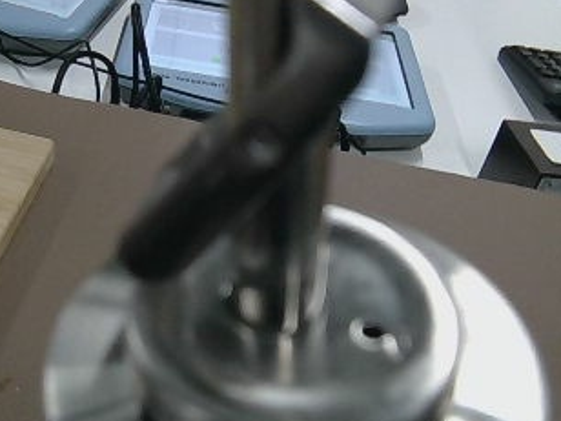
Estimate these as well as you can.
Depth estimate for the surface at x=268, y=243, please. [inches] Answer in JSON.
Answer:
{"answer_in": 5.1}
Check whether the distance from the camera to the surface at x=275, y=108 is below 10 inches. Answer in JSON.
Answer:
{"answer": true}
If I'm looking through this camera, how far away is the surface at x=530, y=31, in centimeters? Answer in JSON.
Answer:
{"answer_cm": 109.9}
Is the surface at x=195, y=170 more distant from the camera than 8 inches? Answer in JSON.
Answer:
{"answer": false}
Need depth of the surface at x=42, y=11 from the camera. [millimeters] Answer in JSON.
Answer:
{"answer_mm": 794}
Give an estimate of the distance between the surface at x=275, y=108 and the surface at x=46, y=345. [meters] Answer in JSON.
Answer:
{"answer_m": 0.296}
